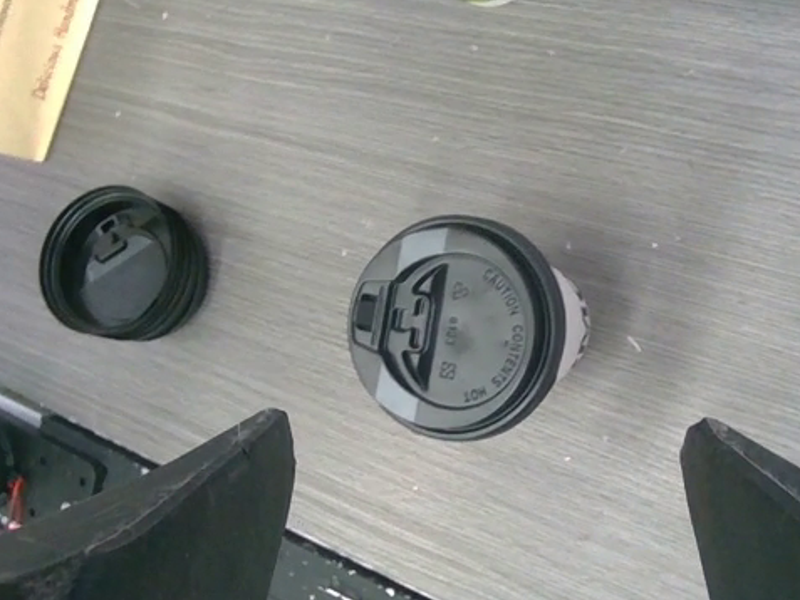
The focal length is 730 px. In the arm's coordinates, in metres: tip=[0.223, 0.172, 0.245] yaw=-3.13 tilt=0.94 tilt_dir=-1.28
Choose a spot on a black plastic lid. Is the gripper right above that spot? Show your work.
Black plastic lid: at (121, 252)
Where the gripper would land: (657, 385)
Gap right in the image ~ -0.318 m
Gap up in the image ~ 0.080 m
Image right, in the arm's axes = (cos(yaw), sin(yaw)) = (cos(-3.13), sin(-3.13)) = (-1.000, -0.012)
Image up, in the arm's axes = (-sin(yaw), cos(yaw)) = (0.012, -1.000)
Move = gap right * image right + gap up * image up = -0.318 * (-1.000, -0.012) + 0.080 * (0.012, -1.000) = (0.319, -0.076) m
New position = tip + move = (0.223, 0.172) + (0.319, -0.076) = (0.542, 0.096) m
Distance to move = sqrt(0.319**2 + (-0.076)**2) = 0.328 m
Lined up (within 0.02 m)? 0.328 >= 0.02, so no
